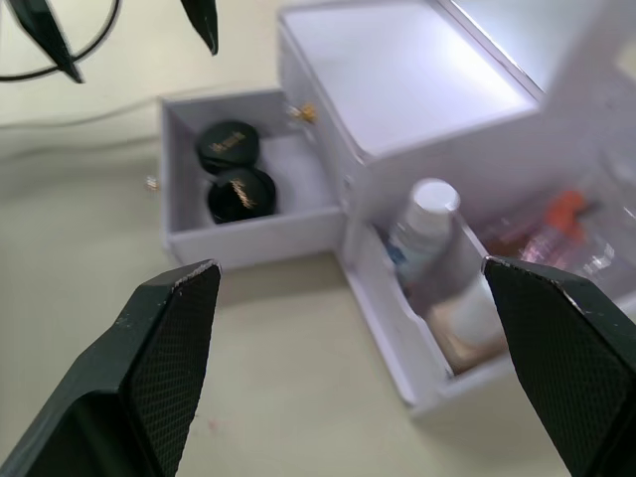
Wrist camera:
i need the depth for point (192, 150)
It's roughly 0.330m from the lens.

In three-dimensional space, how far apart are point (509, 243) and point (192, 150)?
Looks like 0.263m.

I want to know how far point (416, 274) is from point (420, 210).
approx 0.050m

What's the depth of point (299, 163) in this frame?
The camera is 0.334m from point (299, 163).

